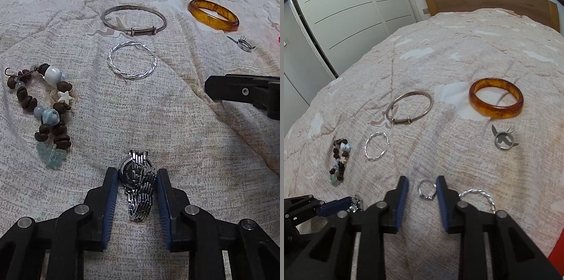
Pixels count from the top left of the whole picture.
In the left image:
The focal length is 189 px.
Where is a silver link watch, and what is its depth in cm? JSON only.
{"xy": [137, 187], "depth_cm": 10.1}
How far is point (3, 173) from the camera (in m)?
0.09
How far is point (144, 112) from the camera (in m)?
0.12
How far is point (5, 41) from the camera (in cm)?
12.7
